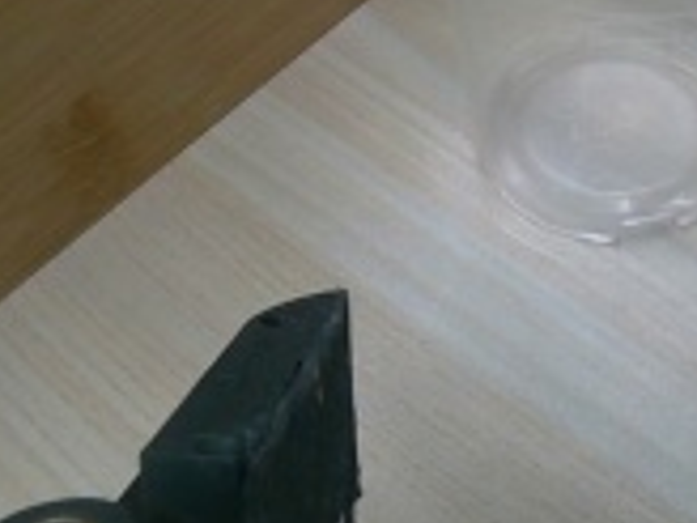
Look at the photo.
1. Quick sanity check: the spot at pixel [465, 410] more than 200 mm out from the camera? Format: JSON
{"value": false}
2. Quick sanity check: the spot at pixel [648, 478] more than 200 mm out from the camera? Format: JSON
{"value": false}
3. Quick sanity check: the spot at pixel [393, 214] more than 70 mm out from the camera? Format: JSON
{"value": true}
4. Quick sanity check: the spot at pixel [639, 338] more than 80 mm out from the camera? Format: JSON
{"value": true}
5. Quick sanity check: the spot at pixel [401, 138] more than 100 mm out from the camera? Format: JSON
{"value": true}
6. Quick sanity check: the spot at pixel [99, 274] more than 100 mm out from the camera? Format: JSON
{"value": true}
